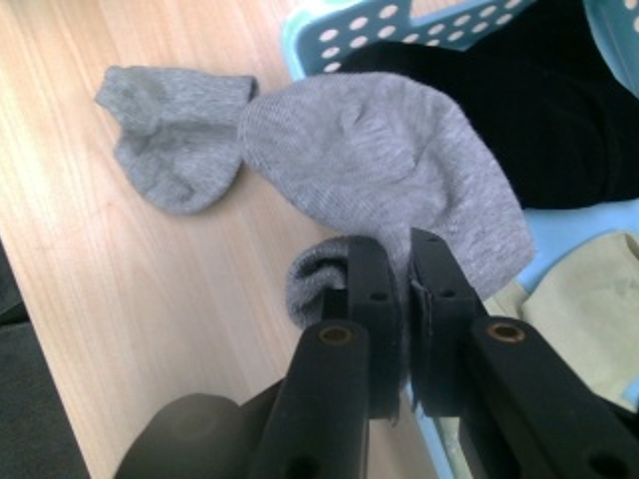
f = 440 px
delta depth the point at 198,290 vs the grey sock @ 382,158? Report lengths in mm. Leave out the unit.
151
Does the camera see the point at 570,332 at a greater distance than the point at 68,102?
no
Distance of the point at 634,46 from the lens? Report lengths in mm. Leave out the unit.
241
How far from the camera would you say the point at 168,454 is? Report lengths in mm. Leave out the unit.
53
